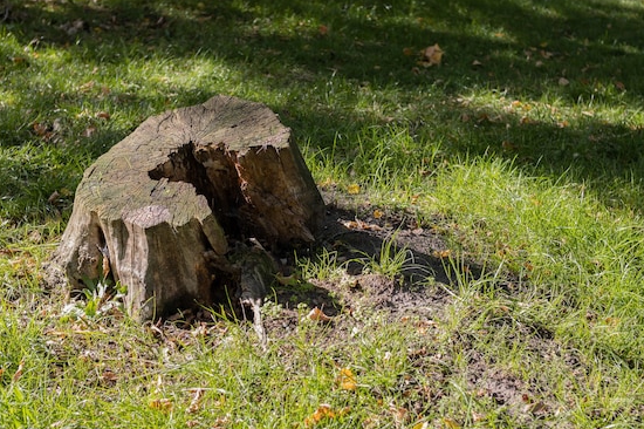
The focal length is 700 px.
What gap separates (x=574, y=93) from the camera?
5.73 meters

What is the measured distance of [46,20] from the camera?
6560 millimetres

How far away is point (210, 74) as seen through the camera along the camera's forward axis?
5.66 meters

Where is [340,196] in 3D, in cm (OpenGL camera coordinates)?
(11, 11, -413)

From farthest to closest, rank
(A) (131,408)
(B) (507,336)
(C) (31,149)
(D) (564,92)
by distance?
(D) (564,92) > (C) (31,149) > (B) (507,336) > (A) (131,408)

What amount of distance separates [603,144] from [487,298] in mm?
2344

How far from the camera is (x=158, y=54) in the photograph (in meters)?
6.00

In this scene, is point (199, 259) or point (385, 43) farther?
point (385, 43)

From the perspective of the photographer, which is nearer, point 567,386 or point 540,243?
point 567,386

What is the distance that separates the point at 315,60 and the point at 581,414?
4.29 m

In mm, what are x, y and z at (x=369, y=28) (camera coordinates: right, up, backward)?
(463, 1812, -6912)

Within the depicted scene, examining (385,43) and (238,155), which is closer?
(238,155)

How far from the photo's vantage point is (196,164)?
11.3ft

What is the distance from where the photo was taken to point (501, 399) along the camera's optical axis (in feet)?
8.78

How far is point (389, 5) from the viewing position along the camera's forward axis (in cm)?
751

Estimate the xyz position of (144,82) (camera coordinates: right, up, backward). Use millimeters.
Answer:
(-1374, 1020, -5469)

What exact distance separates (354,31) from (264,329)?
4.50 meters

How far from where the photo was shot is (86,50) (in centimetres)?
592

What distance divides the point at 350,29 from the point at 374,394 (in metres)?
4.84

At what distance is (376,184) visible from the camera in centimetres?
429

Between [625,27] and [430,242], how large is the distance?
5344 mm

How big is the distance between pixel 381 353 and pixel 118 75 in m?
3.67

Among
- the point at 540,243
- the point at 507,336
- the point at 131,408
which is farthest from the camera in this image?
the point at 540,243
